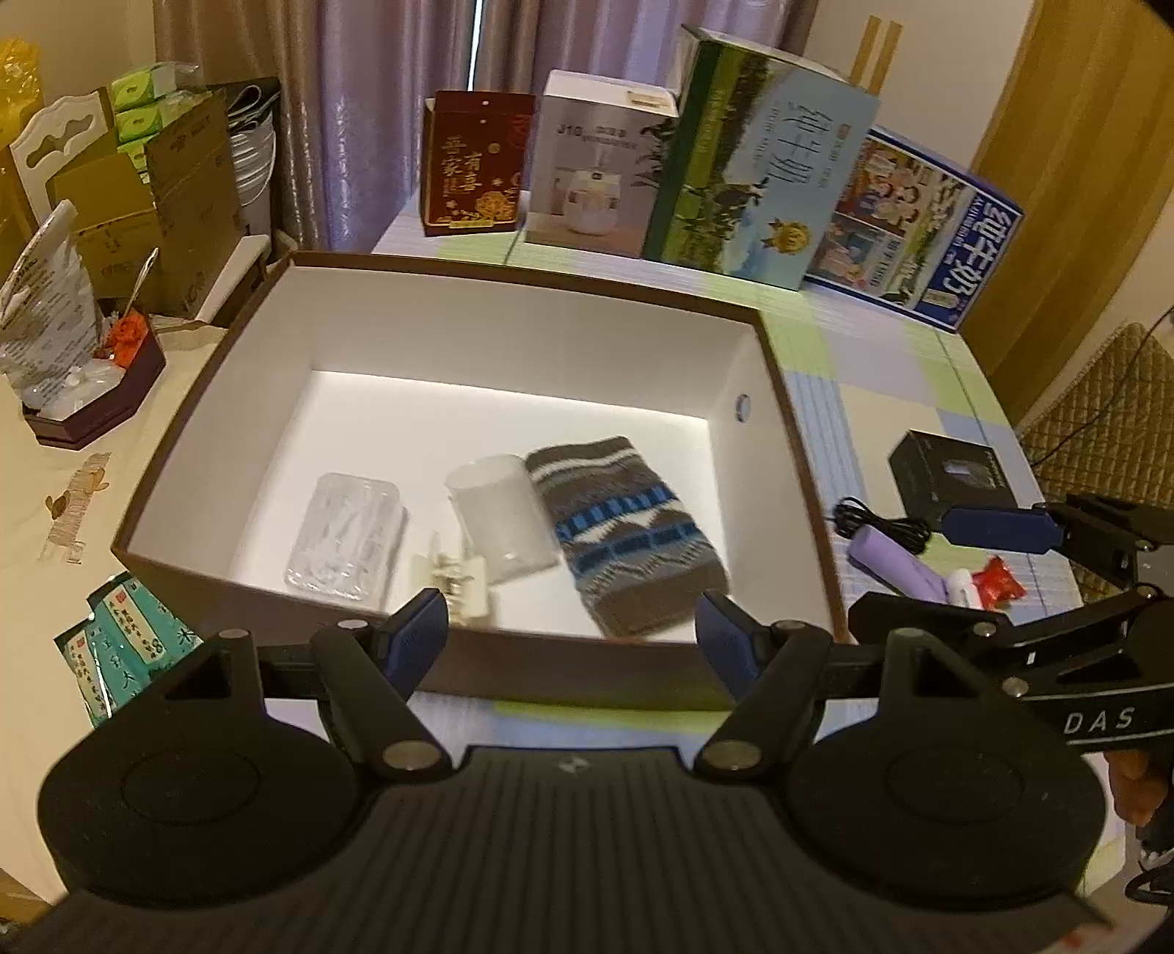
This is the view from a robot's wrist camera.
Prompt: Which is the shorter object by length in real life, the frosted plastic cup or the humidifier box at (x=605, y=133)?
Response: the frosted plastic cup

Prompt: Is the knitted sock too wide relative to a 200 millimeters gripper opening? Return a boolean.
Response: false

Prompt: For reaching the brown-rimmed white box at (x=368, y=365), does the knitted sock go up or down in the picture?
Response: up

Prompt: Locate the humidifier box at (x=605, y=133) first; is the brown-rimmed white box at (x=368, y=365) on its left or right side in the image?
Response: left

